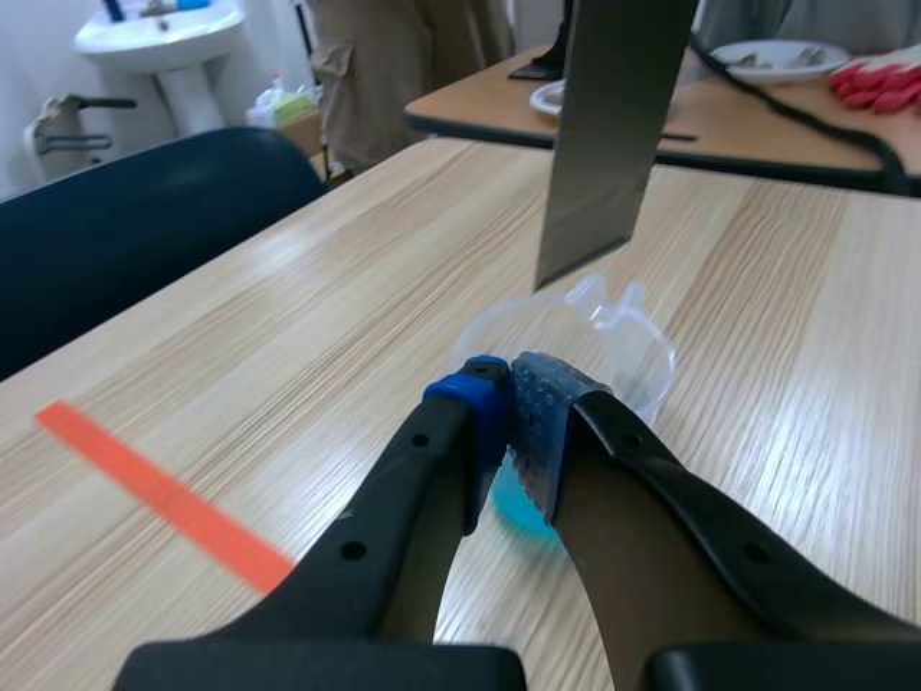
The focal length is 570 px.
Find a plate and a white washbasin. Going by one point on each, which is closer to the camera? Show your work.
Plate: at (779, 53), depth ≈ 83.1 cm
White washbasin: at (177, 39), depth ≈ 195.3 cm
Depths: 83.1 < 195.3
Closer: plate
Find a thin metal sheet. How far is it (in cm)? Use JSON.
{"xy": [628, 43], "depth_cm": 12.5}
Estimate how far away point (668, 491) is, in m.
0.065
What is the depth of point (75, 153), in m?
1.920
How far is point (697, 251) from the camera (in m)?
0.459
